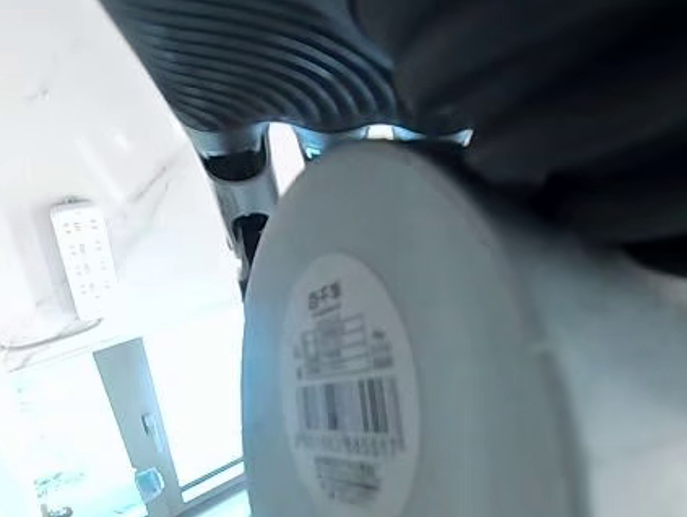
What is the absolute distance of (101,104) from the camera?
0.754 meters

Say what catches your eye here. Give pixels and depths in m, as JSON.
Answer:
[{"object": "round white label", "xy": [346, 391], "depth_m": 0.081}]

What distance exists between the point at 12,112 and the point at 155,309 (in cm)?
46.5

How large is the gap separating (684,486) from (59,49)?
2.655 ft

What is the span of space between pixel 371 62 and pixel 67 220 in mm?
864

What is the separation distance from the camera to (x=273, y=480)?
99 millimetres

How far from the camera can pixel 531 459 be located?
0.052m

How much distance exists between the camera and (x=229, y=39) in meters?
0.073

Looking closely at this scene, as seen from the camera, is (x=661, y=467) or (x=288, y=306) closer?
(x=661, y=467)

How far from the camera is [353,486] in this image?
8.0cm

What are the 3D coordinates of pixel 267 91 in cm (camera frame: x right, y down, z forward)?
(-1.2, -2.7, 8.2)

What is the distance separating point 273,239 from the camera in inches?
3.85

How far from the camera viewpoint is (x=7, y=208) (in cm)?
78.1

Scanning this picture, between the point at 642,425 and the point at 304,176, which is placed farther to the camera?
the point at 304,176

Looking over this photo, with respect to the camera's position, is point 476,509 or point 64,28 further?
point 64,28

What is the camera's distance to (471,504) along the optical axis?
0.198ft

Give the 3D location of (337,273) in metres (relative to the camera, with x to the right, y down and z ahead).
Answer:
(-0.001, 0.002, 0.082)

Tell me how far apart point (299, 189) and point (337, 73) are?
24 mm
